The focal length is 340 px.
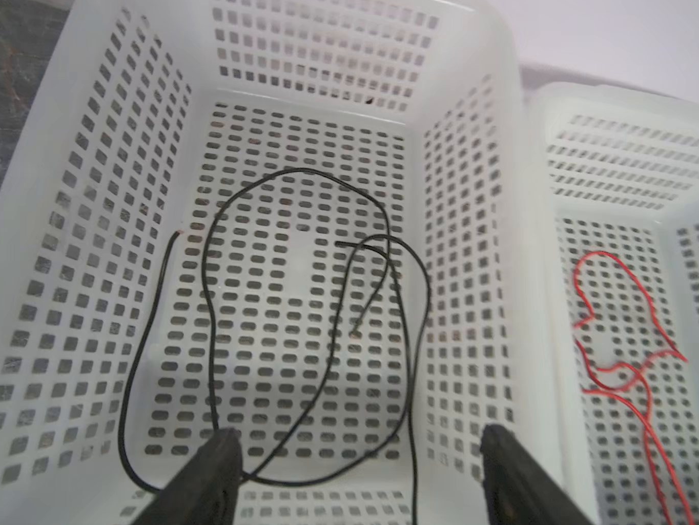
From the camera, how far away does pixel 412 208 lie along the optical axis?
299mm

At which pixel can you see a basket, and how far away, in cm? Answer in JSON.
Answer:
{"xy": [313, 45], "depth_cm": 26.6}

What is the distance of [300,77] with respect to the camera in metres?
0.29

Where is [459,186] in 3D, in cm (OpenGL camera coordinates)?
(8.1, 5.3, -25.3)

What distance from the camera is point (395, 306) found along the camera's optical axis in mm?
275

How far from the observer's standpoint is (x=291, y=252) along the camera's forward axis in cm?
27.2

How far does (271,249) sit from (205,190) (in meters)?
0.07

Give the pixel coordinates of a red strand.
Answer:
[622, 369]

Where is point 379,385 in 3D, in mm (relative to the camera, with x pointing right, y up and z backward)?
(23, -84, -259)

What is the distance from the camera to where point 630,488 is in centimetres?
27.6

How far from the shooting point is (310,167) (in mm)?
292

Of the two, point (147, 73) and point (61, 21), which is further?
point (61, 21)

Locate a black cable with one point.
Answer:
(303, 170)

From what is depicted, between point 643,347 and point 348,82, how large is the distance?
0.34 m

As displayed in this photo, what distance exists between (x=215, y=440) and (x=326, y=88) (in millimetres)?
278

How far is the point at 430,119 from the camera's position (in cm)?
29.8

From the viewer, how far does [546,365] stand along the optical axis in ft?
0.59

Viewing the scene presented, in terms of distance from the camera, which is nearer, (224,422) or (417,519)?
(417,519)

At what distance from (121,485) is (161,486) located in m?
0.02

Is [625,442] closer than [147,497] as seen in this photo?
No
